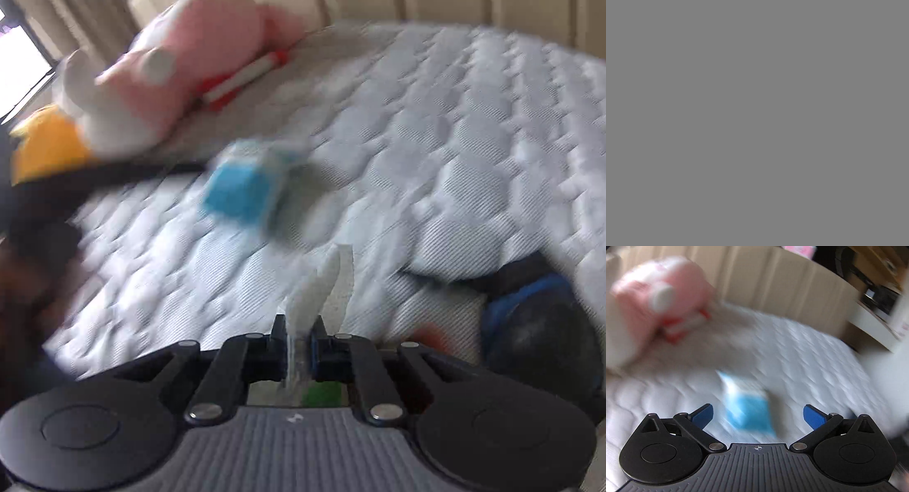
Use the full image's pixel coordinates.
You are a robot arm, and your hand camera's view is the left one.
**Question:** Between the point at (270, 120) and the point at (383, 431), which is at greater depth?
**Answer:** the point at (270, 120)

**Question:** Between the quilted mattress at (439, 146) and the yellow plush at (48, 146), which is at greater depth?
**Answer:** the yellow plush

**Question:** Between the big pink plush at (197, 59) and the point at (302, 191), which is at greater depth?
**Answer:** the big pink plush at (197, 59)

